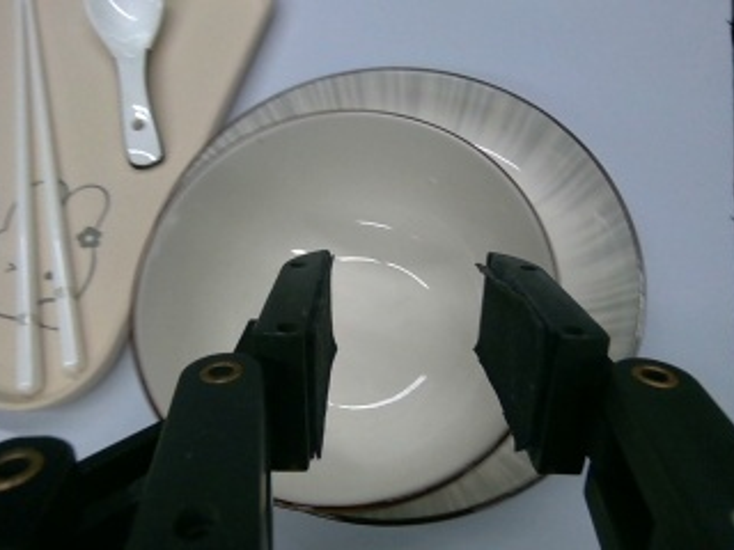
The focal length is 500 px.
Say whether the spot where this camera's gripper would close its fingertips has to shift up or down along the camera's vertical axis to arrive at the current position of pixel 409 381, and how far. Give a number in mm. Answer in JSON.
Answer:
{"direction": "down", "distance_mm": 33}

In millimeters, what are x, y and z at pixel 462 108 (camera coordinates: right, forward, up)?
(42, 219, 73)

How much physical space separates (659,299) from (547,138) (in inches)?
3.20

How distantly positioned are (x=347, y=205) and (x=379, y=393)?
0.073 metres

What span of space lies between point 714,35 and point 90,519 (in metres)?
0.338

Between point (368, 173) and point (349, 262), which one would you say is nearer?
point (368, 173)

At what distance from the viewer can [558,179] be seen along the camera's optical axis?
0.664 feet

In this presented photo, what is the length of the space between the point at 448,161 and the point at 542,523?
130 millimetres

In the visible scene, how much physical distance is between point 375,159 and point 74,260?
0.149 metres

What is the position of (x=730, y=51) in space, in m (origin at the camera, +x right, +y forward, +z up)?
(0.189, 0.259, 0.117)

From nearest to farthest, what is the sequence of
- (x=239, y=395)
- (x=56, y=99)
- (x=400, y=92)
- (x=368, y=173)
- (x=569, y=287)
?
(x=239, y=395) < (x=368, y=173) < (x=569, y=287) < (x=400, y=92) < (x=56, y=99)

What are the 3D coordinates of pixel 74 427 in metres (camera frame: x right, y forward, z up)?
(-0.116, 0.195, -0.061)

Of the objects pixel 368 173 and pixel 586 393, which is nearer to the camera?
pixel 586 393

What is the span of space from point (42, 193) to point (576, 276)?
0.245m

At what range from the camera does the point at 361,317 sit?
20.4 cm

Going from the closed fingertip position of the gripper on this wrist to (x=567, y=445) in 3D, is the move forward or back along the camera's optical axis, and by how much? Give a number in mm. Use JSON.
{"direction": "back", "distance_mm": 33}

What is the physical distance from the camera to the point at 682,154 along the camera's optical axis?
23.4 centimetres

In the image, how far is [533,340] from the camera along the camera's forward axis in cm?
8.1

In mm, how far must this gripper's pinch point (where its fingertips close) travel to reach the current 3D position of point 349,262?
96

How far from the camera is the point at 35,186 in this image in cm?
24.0

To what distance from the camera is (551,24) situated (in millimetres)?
271

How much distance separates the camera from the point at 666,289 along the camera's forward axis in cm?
20.8

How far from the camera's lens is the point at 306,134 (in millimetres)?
158

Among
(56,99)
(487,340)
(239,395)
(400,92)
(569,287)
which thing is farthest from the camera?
(56,99)

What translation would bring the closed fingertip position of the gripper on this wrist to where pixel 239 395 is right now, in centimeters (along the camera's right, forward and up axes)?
(-2.5, -4.5, -0.8)

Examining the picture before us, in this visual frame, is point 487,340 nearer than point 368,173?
Yes

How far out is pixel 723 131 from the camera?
0.239 m
